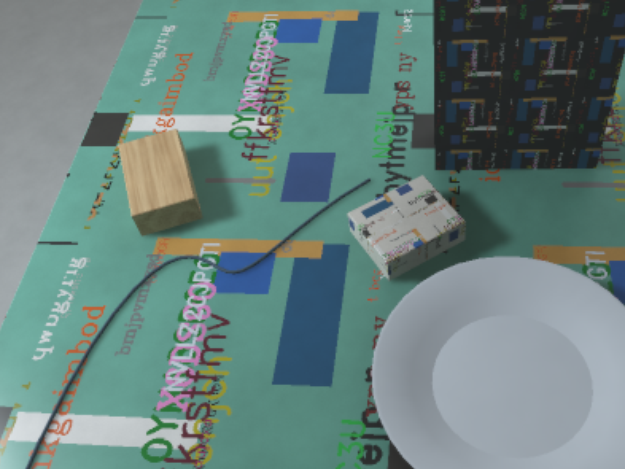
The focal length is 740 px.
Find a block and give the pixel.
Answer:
[159, 182]

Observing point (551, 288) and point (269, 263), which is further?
point (269, 263)

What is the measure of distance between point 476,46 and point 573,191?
171 millimetres

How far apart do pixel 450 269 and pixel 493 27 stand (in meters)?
0.191

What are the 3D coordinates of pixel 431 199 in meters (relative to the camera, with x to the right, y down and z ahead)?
(0.104, -0.030, 0.643)

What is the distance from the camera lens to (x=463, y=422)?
1.755 ft

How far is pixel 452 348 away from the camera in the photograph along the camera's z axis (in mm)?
574

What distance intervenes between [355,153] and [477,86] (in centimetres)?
15.4

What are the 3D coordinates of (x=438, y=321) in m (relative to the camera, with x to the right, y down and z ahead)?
(0.100, 0.070, 0.584)

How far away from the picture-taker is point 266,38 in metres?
0.857

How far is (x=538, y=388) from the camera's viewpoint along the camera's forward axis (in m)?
0.542

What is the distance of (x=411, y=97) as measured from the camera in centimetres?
76.6

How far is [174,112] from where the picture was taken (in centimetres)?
79.9

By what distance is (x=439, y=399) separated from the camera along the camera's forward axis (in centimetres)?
54.9

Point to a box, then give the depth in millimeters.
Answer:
(530,42), 574 millimeters

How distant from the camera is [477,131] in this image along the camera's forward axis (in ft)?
2.143

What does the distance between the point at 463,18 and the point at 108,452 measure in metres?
0.423

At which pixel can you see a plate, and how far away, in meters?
(517, 385), 0.546 meters
